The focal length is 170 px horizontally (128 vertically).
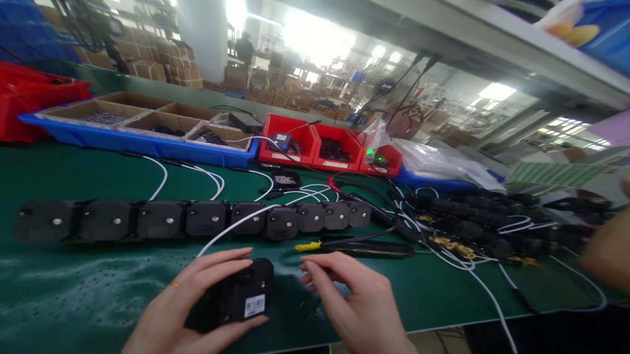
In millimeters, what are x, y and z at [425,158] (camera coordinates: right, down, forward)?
(348, -79, 588)

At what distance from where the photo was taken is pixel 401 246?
0.36m

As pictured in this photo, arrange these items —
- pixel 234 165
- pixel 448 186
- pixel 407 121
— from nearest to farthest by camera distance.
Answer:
pixel 234 165, pixel 448 186, pixel 407 121

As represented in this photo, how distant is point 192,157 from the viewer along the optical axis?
38.0cm

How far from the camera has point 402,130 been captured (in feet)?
3.49

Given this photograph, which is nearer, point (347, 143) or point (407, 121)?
point (347, 143)

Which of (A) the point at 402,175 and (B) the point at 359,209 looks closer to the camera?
(B) the point at 359,209

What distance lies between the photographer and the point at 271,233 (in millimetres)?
255

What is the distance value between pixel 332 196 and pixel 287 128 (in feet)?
1.13

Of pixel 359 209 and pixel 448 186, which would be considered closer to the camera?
pixel 359 209

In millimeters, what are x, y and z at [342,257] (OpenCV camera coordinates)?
(29, 118, 189)

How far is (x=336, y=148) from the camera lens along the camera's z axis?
618mm

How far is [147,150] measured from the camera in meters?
0.34

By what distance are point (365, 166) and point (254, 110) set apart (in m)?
1.05

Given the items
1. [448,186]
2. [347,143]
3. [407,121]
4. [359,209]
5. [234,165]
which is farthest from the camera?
[407,121]

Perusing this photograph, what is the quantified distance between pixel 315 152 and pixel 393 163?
311mm

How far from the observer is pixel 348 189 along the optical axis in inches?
20.56

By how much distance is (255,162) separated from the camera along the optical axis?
1.481ft

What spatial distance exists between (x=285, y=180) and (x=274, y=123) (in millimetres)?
288

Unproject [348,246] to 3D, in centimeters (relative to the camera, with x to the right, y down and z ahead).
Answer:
(6.0, 17.2, 32.0)

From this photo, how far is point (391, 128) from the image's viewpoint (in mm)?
1094

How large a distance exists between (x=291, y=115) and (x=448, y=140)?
3.224 ft

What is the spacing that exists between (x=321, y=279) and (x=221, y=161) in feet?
1.24
